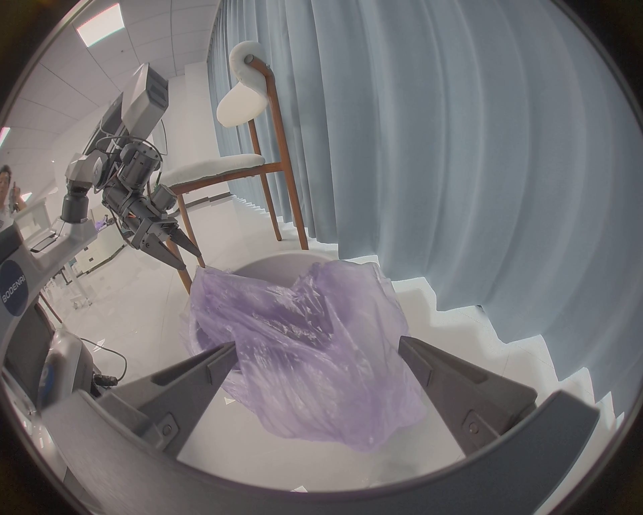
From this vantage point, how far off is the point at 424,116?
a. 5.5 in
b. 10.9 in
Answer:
b
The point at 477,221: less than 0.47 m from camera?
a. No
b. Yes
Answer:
b
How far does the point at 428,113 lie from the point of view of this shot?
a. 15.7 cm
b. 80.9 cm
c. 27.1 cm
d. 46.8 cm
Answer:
c
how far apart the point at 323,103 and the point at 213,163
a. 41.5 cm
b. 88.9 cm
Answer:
a
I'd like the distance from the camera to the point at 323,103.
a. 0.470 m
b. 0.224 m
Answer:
a
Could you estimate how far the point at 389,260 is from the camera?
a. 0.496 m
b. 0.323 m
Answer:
a
